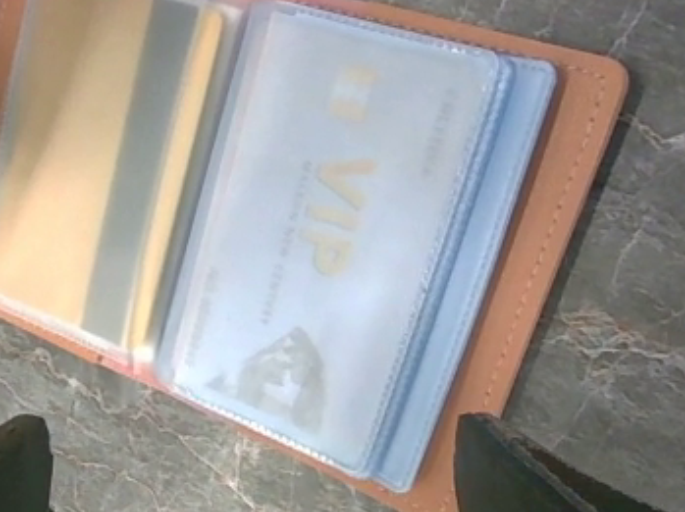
At its longest, the pale VIP card at pixel (340, 173) measures roughly 9.3 cm.
Taking depth into account, the pale VIP card at pixel (340, 173) and the gold credit card at pixel (120, 32) are 6.9 cm apart.
